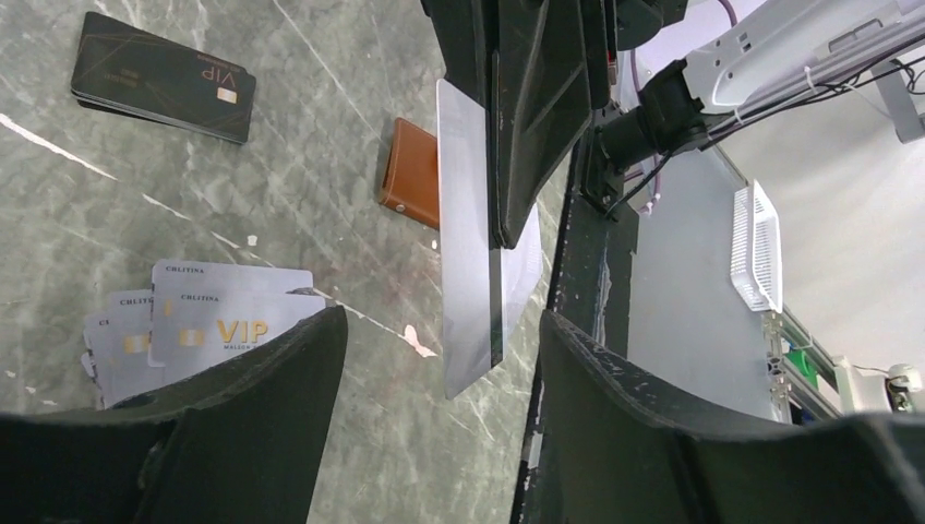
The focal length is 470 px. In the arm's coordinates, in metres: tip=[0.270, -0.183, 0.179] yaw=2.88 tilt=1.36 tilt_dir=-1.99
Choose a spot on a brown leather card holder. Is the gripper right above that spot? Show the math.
Brown leather card holder: at (409, 191)
Where the gripper would land: (442, 320)
Gap right in the image ~ 0.073 m (as if seen from straight overhead; perspective puts the point's pixel left of the landing spot)
Gap up in the image ~ 0.157 m
Image right, in the arm's axes = (cos(yaw), sin(yaw)) = (cos(2.88), sin(2.88)) = (-0.966, 0.259)
Image up, in the arm's axes = (-sin(yaw), cos(yaw)) = (-0.259, -0.966)
Move = gap right * image right + gap up * image up = 0.073 * (-0.966, 0.259) + 0.157 * (-0.259, -0.966) = (-0.111, -0.133) m
Target = tip + move = (0.270, -0.183) + (-0.111, -0.133) = (0.159, -0.316) m
Distance to move = sqrt((-0.111)**2 + (-0.133)**2) = 0.173 m
Lined up (within 0.02 m)? 0.173 >= 0.02, so no
